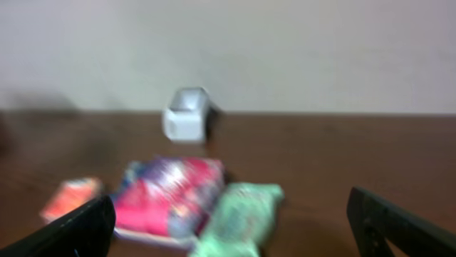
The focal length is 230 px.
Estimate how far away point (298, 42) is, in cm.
51.7
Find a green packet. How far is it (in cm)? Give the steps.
Position in the image: (236, 231)
Opposite edges: (214, 210), (266, 238)
Size in the image = √((266 − 214)² + (238 − 210)²) = 59 px
Physical size ≈ 7.2 cm
Depth = focal length × physical size ÷ size in the image = 230 × 7.2 ÷ 59 = 28.1 cm
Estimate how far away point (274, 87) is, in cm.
57.8
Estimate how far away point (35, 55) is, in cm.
68.8
